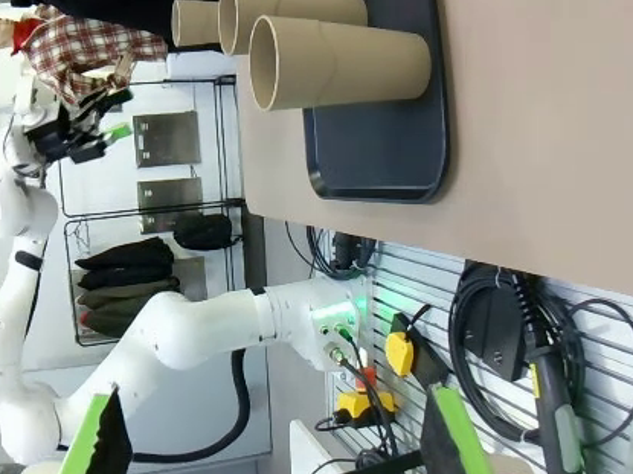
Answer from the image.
Say the depth of the cups seen at <342, 61>. ~1.5 feet
i need the depth for pixel <615, 445> ~1.6 feet
depth from camera for pixel <214, 390> ~13.5 feet
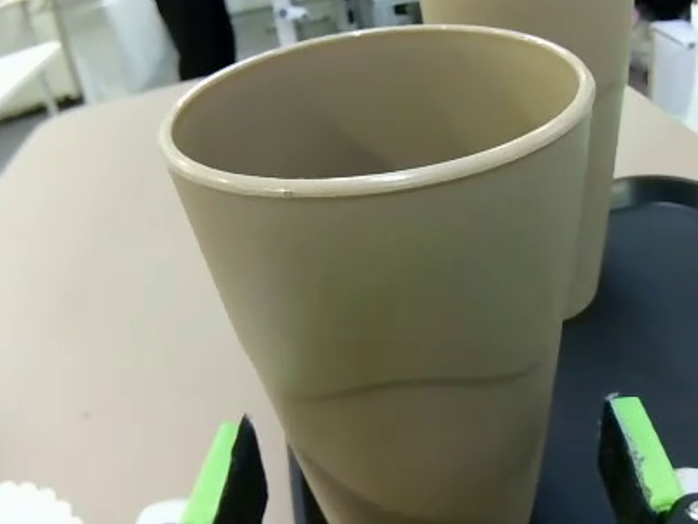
Say the depth of pixel <554, 284>. ~0.4 feet
i need the depth for pixel <423, 338> ~0.3 feet
depth from camera for the bench seen at <67, 309> ~1.2 feet
